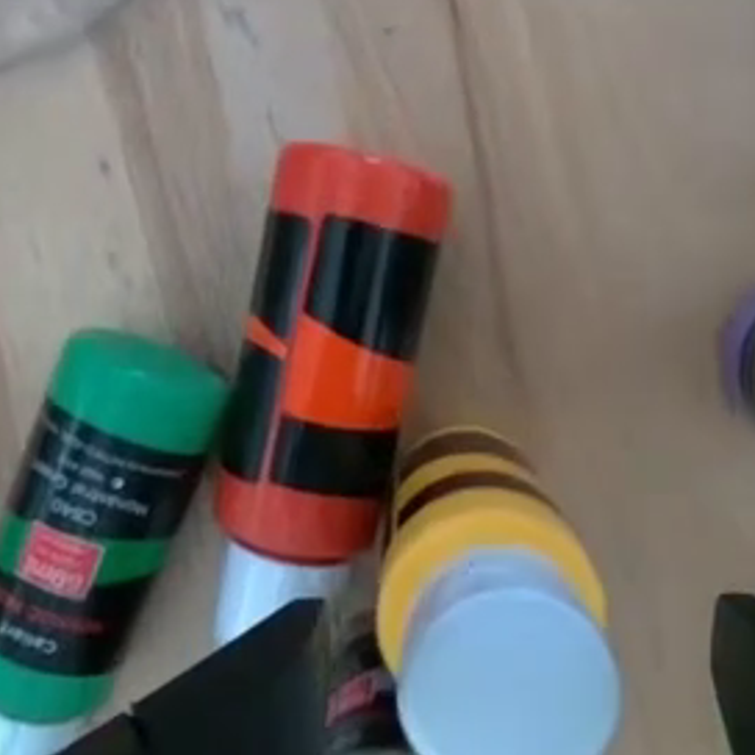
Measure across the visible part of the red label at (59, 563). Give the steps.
Actual size ≈ 1.3 cm
Opposite edges: (24, 550), (91, 575)
Size in pixels = √((91 - 24)² + (575 - 550)²) = 72 px
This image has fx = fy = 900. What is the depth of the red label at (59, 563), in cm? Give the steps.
Depth = focal length · actual size / size in pixels = 900 · 1.3 / 72 = 16.2 cm
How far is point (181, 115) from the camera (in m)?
0.179
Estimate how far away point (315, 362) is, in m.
0.159
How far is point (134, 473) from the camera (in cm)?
16.5
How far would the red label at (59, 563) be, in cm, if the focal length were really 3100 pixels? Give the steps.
Depth = focal length · actual size / size in pixels = 3100 · 1.3 / 72 = 56.0 cm
